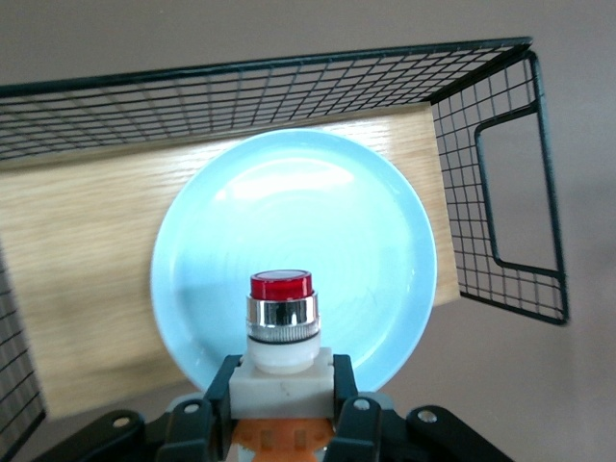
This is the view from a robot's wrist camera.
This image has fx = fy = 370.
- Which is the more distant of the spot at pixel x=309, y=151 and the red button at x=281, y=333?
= spot at pixel x=309, y=151
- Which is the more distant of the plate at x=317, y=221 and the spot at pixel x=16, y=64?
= spot at pixel x=16, y=64
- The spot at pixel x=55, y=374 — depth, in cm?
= 21.4
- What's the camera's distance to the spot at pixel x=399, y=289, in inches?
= 10.4
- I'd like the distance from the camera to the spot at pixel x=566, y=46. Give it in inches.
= 19.4
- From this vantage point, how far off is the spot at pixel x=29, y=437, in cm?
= 22.8
